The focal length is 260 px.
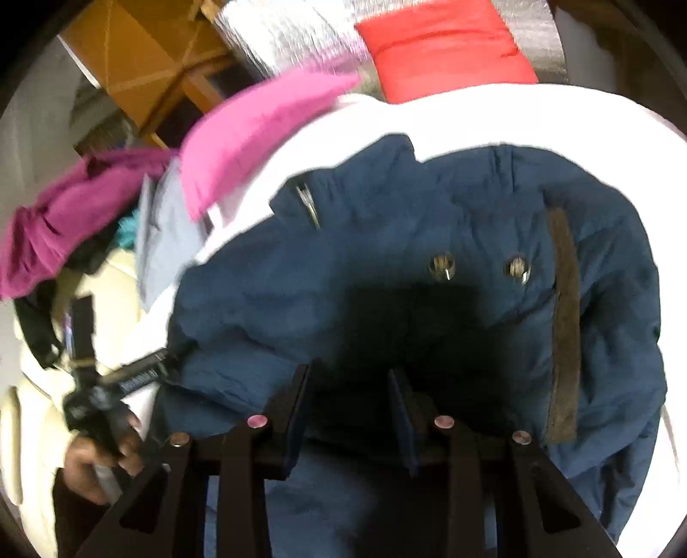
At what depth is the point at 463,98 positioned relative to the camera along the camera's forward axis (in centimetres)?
34.4

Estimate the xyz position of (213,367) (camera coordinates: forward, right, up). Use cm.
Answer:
(18.7, -10.7, -5.4)

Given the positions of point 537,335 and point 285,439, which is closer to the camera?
point 285,439

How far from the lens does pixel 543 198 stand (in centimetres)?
12.3

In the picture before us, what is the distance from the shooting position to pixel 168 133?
26.36 inches

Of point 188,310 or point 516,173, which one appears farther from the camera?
point 188,310

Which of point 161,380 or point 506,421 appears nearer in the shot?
point 506,421

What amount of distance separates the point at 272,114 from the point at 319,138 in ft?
0.33

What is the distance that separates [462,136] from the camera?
0.903ft

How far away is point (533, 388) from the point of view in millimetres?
90

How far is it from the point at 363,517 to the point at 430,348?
0.320 feet

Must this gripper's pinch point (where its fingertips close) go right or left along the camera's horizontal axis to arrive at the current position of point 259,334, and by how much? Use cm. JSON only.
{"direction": "left", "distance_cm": 6.3}

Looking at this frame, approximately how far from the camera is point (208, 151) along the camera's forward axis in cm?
37.8

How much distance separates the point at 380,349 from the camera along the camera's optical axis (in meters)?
0.14

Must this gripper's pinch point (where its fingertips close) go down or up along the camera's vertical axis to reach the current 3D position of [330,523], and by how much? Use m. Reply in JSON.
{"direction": "down", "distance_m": 0.086}

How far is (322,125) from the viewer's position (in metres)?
0.42

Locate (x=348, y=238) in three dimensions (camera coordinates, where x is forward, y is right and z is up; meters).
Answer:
(0.174, 0.001, 0.041)

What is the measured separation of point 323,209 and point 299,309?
13.6cm

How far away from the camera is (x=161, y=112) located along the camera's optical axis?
1.866ft

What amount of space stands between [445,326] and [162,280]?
63.5 centimetres

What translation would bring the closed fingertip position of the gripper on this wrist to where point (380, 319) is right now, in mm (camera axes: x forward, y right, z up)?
(13, 17, 26)

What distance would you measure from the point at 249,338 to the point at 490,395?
0.530 feet

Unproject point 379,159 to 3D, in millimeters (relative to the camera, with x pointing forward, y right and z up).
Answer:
(244, 33, 145)

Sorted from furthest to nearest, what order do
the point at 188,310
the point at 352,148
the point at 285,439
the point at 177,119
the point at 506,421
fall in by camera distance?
the point at 177,119, the point at 352,148, the point at 188,310, the point at 506,421, the point at 285,439

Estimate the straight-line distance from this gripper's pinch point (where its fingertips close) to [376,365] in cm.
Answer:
1.7

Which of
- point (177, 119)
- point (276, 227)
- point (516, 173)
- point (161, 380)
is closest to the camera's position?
point (516, 173)

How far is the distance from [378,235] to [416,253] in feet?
0.10
